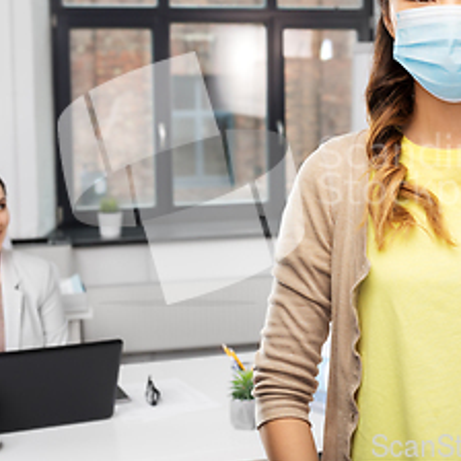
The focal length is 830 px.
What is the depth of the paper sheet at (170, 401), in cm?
222.4
